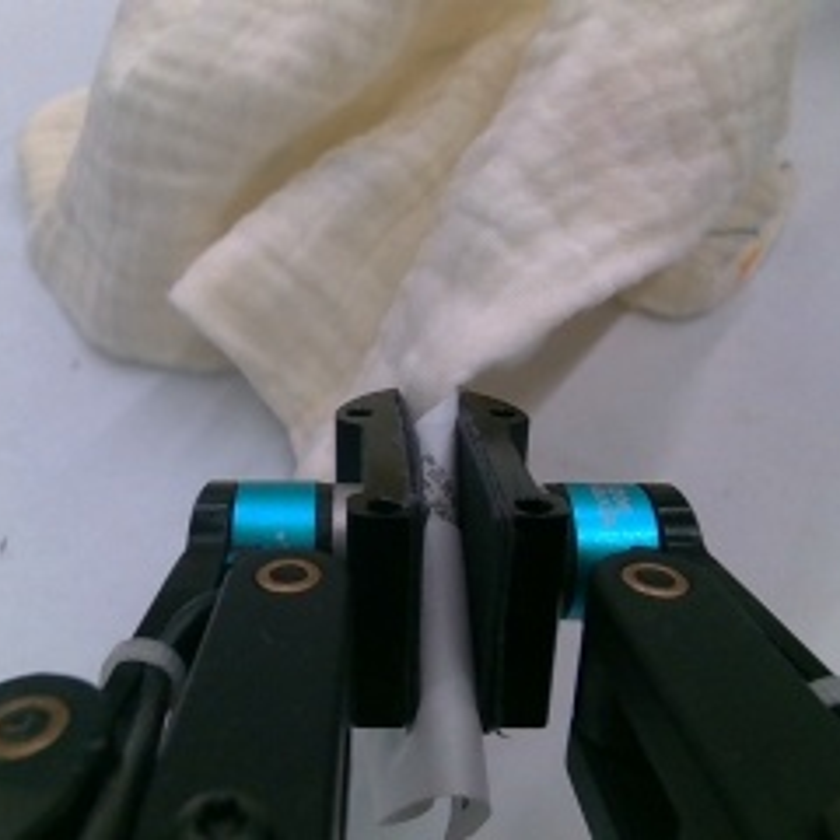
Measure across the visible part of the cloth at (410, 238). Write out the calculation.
Real size ≈ 19.1 cm
Edges: (33, 238), (768, 238)
Size in pixels = 768 − 33 = 735 px
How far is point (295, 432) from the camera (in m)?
0.166
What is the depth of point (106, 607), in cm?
15.6
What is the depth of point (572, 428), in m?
0.169
